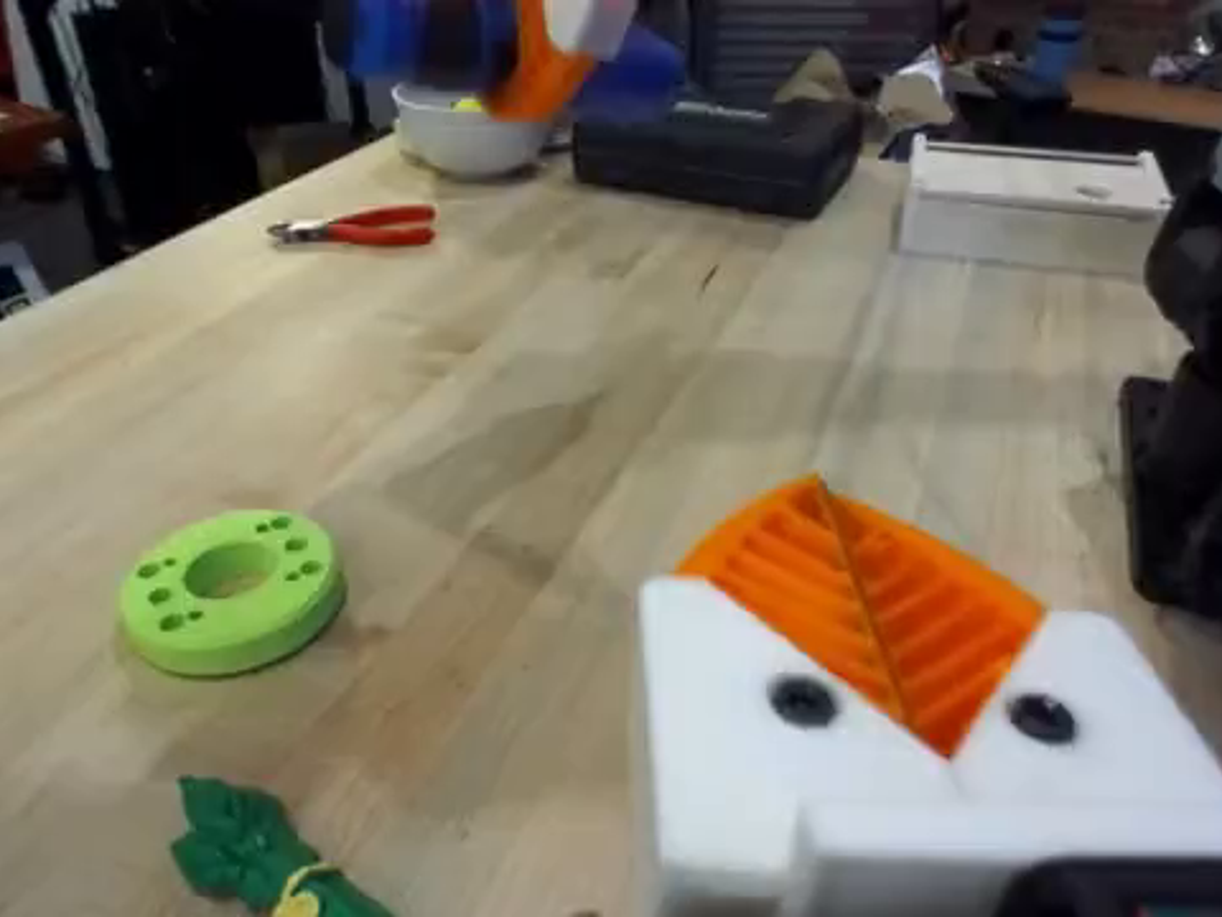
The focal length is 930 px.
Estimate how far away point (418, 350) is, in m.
0.599
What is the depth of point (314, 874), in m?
0.282
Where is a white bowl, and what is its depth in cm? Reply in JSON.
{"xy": [469, 143], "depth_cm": 82.2}
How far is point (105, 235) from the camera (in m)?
2.534
